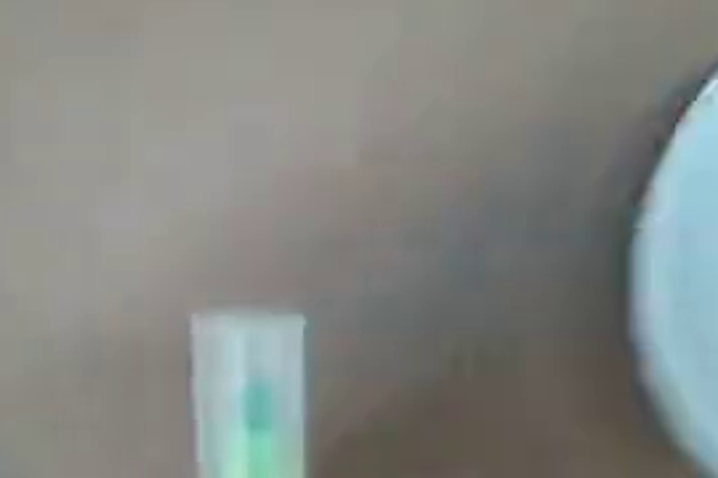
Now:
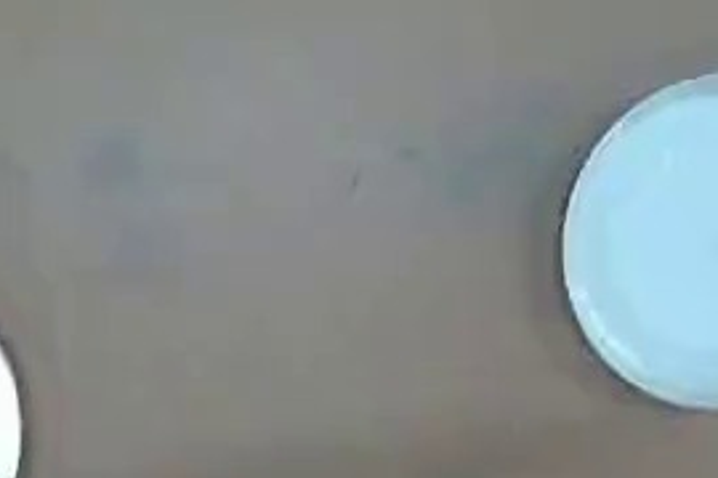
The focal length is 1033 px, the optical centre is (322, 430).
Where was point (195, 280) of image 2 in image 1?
out of view
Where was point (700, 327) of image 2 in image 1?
out of view
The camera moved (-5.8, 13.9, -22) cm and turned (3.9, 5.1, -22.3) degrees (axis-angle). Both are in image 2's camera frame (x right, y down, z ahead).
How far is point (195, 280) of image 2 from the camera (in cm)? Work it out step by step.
Match in image 1: out of view, so can't triangulate
Depth ≈ 57.9 cm
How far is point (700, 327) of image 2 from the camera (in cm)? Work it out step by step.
Match in image 1: out of view, so can't triangulate
Depth ≈ 58.8 cm
